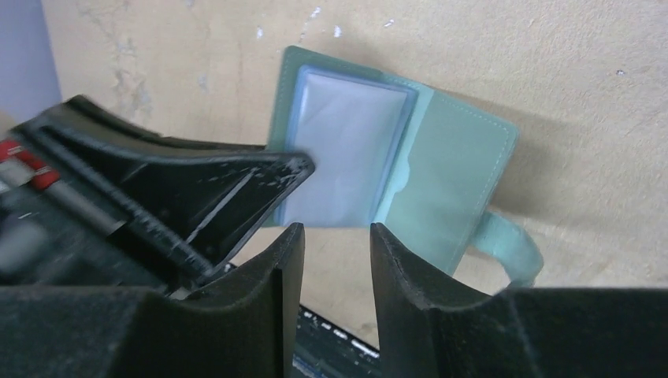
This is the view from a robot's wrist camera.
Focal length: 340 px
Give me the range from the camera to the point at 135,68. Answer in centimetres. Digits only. 36.4
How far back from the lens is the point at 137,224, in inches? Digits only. 5.9
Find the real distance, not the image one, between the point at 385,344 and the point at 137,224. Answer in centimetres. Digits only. 12.1
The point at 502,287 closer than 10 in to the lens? Yes
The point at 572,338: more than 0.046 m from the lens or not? No
